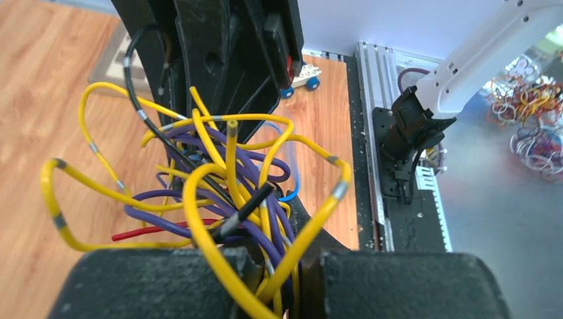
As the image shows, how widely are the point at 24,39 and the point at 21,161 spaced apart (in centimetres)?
25.9

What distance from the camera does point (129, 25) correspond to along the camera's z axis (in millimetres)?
119

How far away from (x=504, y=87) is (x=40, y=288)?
931 millimetres

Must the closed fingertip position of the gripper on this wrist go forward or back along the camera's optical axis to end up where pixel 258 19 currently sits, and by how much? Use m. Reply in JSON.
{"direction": "back", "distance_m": 0.030}

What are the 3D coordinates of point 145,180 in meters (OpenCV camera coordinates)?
(-0.217, 0.028, 0.438)

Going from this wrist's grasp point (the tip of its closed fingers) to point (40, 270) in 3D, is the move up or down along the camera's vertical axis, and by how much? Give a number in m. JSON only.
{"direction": "down", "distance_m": 0.118}

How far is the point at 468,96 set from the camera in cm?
39.1

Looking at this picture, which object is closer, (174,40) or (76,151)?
(174,40)

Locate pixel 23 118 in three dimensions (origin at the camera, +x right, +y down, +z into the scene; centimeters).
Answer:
(-41.3, -6.8, 44.5)

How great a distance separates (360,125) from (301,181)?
0.653 ft

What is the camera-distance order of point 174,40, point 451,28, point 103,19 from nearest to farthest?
point 174,40 → point 103,19 → point 451,28

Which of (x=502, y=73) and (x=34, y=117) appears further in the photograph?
(x=502, y=73)

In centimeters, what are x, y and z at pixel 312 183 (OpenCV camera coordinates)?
(4.4, 3.7, 49.6)

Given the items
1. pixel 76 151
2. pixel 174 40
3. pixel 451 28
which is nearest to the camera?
pixel 174 40

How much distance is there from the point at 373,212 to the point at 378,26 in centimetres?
45.3

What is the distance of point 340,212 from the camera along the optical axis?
480mm

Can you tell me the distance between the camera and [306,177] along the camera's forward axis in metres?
0.500

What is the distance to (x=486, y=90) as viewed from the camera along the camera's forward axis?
2.295ft

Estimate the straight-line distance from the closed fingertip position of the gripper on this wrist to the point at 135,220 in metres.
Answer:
0.341

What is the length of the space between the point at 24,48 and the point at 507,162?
96.9cm

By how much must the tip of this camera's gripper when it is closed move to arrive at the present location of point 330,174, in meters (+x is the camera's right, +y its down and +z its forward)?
(0.080, 0.004, 0.363)

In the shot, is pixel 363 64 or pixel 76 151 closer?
pixel 76 151

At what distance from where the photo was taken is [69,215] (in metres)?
0.393

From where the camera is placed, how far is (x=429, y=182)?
543 millimetres

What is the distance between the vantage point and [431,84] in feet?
1.338

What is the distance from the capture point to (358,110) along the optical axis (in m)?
0.622

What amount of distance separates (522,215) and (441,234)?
197mm
